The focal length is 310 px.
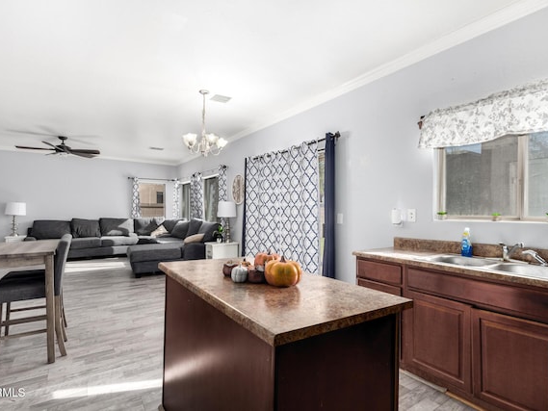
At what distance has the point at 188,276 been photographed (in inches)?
60.6

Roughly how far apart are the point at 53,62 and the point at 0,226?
587cm

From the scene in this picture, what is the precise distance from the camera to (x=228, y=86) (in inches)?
138

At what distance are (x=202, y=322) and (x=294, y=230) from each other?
8.96ft

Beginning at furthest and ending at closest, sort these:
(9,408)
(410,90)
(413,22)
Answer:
(410,90) > (413,22) > (9,408)

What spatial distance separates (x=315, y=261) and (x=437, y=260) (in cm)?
158

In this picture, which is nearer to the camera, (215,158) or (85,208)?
(215,158)

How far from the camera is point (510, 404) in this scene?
1.75 metres

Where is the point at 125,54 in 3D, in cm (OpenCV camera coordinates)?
(-135, -137, 277)

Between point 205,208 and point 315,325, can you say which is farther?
point 205,208

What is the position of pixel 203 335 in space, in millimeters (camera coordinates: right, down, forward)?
(-320, 590, 1396)

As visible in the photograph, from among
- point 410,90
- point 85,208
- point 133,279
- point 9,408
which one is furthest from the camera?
point 85,208

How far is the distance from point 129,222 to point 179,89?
5.34 metres

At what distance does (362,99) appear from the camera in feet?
10.8

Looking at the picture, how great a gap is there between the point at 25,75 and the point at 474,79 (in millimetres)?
4250

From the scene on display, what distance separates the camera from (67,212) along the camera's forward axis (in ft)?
24.7

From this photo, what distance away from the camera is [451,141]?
248 centimetres

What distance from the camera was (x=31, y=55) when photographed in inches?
109

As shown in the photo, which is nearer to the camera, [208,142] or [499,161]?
[499,161]

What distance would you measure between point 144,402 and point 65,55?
9.75ft

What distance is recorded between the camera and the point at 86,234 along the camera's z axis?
7257 millimetres

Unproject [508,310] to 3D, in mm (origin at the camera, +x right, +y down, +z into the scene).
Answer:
(1303, 585, 1768)

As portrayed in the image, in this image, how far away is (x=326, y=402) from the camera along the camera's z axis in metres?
1.04
